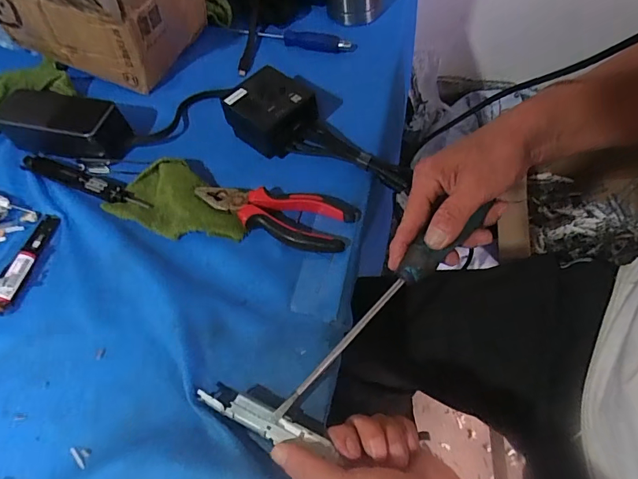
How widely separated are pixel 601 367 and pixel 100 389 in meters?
0.441

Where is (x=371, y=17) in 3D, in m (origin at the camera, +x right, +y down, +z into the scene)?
(0.073, -0.302, 0.568)

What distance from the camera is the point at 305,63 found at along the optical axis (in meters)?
0.591

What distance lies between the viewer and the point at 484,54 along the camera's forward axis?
0.872 meters

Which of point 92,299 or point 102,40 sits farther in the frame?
point 102,40

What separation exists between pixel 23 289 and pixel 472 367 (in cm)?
45.4

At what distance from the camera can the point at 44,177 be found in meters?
0.477

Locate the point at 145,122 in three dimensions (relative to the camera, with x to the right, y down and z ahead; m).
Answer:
(-0.206, -0.140, 0.519)

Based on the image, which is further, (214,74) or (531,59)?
(531,59)

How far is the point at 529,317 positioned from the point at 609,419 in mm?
123

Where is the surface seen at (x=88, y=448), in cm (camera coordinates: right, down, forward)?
(-17.5, 15.9, 33.3)

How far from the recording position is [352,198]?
1.431 ft

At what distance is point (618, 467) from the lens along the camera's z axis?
1.071 feet

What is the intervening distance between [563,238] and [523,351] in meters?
0.655

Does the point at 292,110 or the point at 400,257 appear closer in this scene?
the point at 400,257

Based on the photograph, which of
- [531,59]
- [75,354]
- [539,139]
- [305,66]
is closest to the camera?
[539,139]

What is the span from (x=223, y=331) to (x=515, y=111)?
0.303 meters

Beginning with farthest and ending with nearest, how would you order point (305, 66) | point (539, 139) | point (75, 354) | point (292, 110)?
1. point (305, 66)
2. point (292, 110)
3. point (75, 354)
4. point (539, 139)

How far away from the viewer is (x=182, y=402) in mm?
337

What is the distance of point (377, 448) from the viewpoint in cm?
29.2

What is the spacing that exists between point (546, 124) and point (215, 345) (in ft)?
1.062

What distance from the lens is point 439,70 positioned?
910mm

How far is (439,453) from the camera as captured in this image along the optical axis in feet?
2.777
